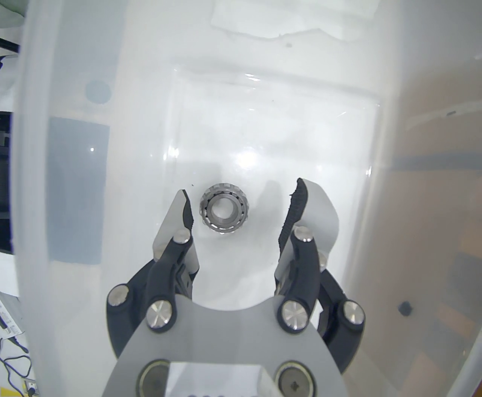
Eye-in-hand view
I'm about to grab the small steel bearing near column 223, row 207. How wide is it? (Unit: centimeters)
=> 3.5 cm
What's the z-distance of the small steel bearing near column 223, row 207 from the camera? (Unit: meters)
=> 0.137 m
